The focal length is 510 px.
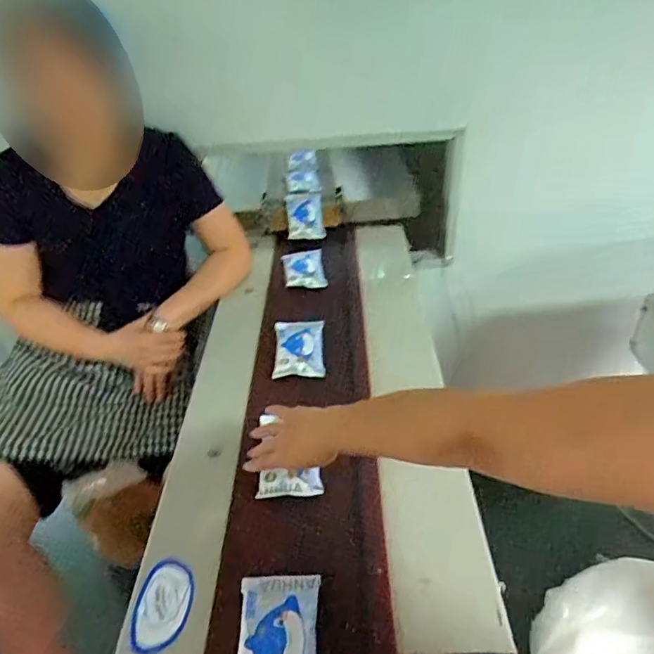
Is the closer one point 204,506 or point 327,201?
point 204,506

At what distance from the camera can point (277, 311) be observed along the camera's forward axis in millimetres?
1092

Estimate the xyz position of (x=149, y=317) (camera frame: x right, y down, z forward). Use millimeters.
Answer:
(-345, -18, 990)

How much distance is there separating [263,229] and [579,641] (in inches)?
38.15

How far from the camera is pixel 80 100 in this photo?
0.99m

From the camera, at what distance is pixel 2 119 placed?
1025 mm

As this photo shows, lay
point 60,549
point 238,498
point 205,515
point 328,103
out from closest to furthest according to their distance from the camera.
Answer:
point 238,498
point 205,515
point 328,103
point 60,549

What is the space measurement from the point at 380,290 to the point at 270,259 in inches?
17.23

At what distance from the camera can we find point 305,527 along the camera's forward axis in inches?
25.85

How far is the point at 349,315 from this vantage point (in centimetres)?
110.0

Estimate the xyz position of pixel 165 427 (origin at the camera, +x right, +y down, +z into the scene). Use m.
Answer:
(-0.314, 0.195, 0.990)

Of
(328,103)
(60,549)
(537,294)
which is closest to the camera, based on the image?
(328,103)

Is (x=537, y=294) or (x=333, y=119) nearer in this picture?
(x=333, y=119)

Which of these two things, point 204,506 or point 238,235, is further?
point 238,235

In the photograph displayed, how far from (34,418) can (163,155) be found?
21.19 inches

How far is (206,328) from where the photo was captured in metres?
1.07

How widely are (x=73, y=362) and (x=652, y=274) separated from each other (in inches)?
55.17

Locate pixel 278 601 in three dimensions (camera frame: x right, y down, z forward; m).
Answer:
(-0.052, 0.299, 0.554)

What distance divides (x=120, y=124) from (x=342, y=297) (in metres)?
0.57

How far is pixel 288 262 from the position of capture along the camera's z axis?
1.06 metres

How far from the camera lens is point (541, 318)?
146.9 cm

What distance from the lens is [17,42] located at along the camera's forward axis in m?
0.89

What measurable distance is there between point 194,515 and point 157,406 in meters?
0.28
